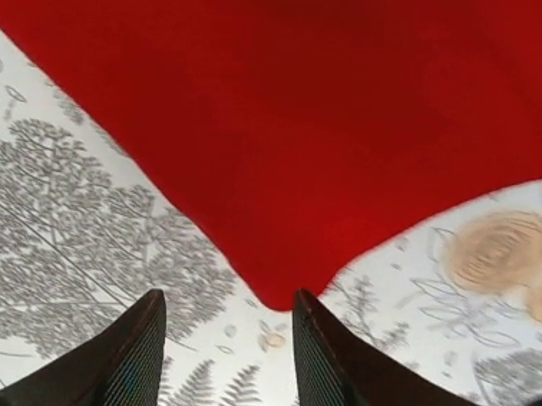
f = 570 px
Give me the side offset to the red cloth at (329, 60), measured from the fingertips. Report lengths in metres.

0.028 m to the right.

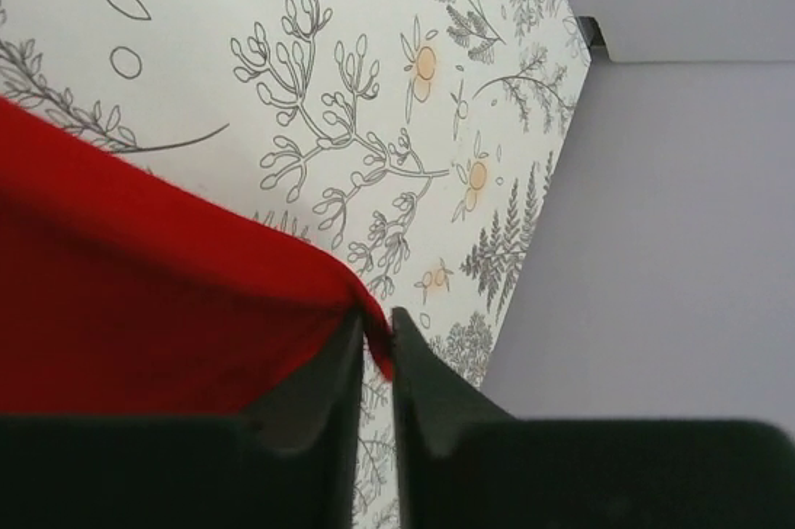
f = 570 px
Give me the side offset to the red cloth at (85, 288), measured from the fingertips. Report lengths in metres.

0.054 m to the left.

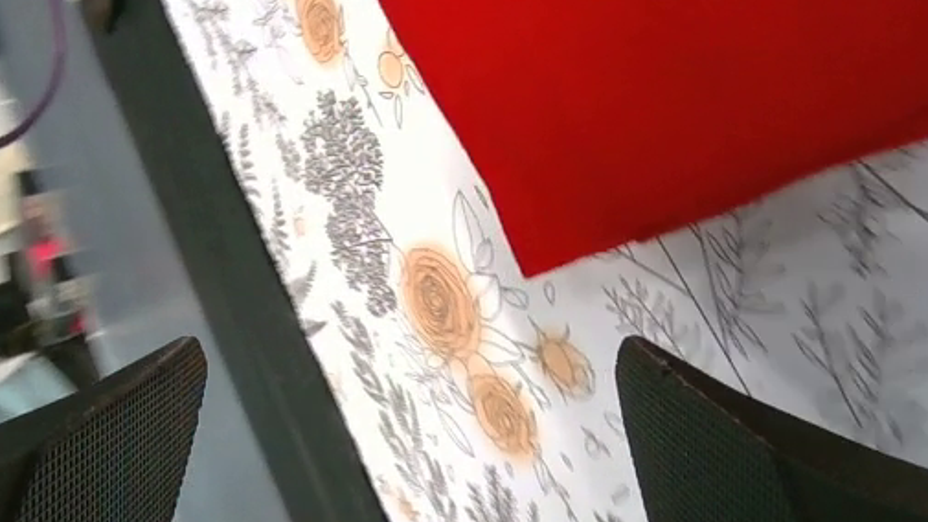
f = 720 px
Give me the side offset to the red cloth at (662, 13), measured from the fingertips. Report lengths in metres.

0.047 m to the right.

